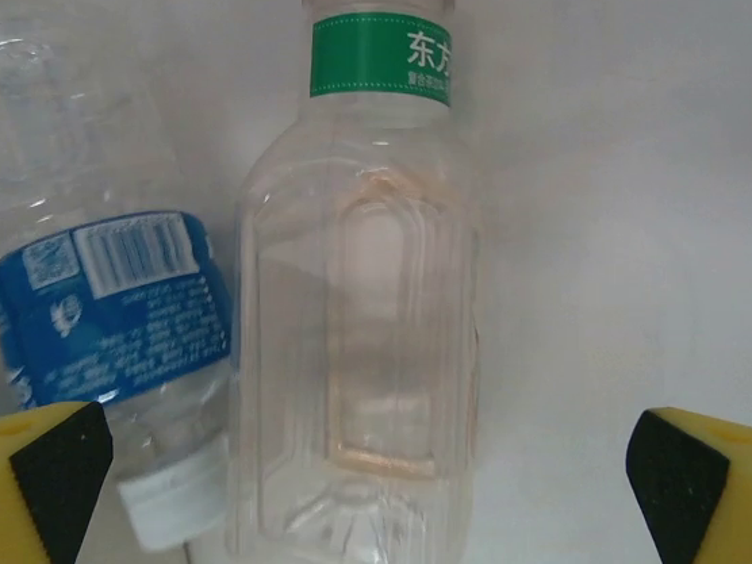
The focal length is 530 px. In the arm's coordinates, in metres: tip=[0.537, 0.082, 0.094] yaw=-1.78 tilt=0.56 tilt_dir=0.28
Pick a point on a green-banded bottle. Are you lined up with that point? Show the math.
Green-banded bottle: at (357, 319)
Spot straight below the gripper: (411, 381)
Gap right in the picture ≈ -0.013 m
Gap up in the picture ≈ 0.015 m
Picture right, in the arm's axes = (cos(yaw), sin(yaw)) = (cos(-1.78), sin(-1.78)) = (-0.208, -0.978)
Picture up, in the arm's axes = (-sin(yaw), cos(yaw)) = (0.978, -0.208)
Move = gap right · picture right + gap up · picture up = -0.013 · (-0.208, -0.978) + 0.015 · (0.978, -0.208) = (0.017, 0.010) m
Goal = tip + move = (0.537, 0.082) + (0.017, 0.010) = (0.554, 0.092) m
Length of the move = √(0.017² + 0.010²) = 0.01972 m
Lined up (within 0.02 m)? 0.01972 < 0.02, so yes
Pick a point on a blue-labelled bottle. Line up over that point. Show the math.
Blue-labelled bottle: at (107, 309)
Spot straight below the gripper: (411, 381)
Gap right in the picture ≈ -0.074 m
Gap up in the picture ≈ 0.016 m
Picture right, in the arm's axes = (cos(yaw), sin(yaw)) = (cos(-1.78), sin(-1.78)) = (-0.208, -0.978)
Picture up, in the arm's axes = (-sin(yaw), cos(yaw)) = (0.978, -0.208)
Move = gap right · picture right + gap up · picture up = -0.074 · (-0.208, -0.978) + 0.016 · (0.978, -0.208) = (0.031, 0.069) m
Goal = tip + move = (0.537, 0.082) + (0.031, 0.069) = (0.568, 0.151) m
Length of the move = √(0.031² + 0.069²) = 0.076 m
Lined up to begin with (within 0.02 m)? 0.076 ≥ 0.02, so no
